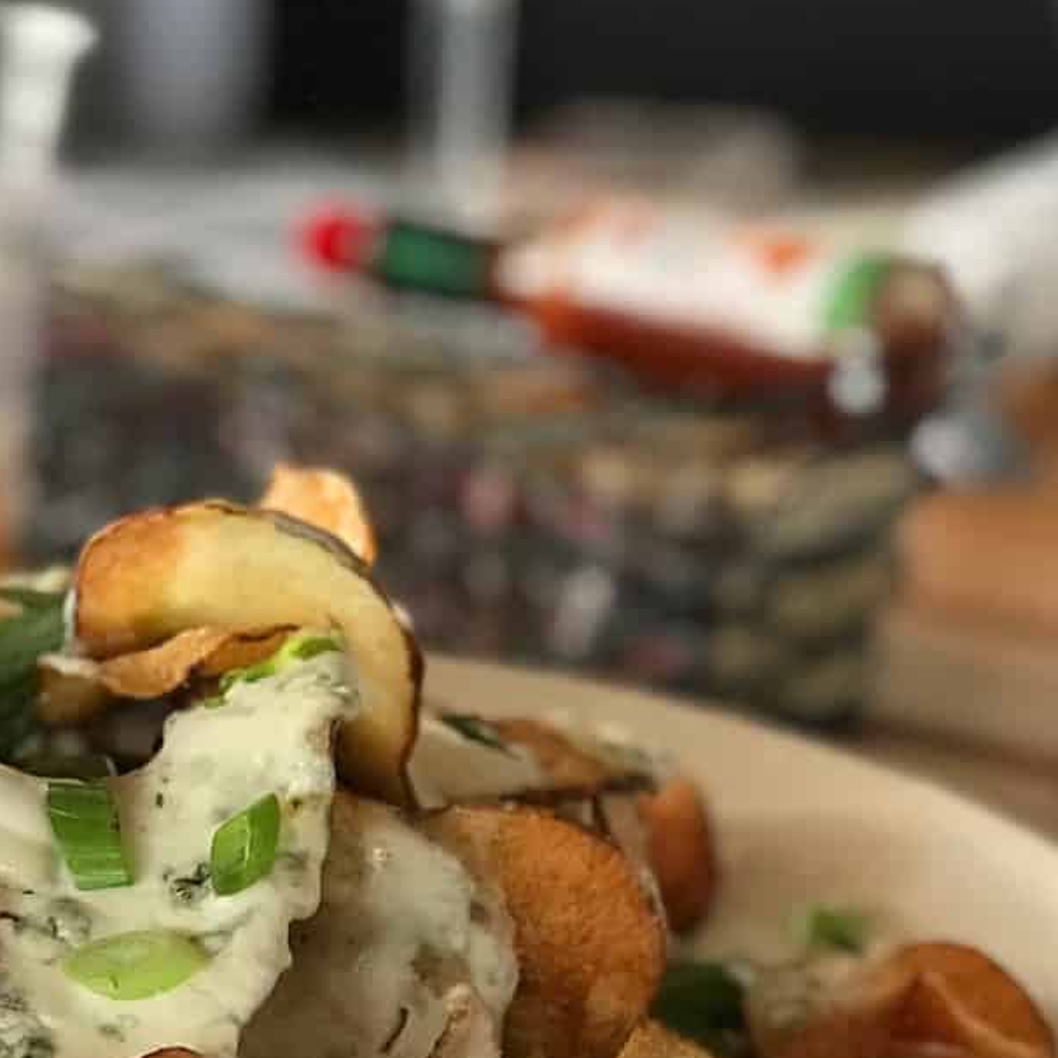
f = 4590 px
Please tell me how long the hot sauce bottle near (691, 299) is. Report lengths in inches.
5.2 in
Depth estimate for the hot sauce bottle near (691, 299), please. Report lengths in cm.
91.2 cm
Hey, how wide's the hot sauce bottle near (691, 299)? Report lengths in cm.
3.6 cm
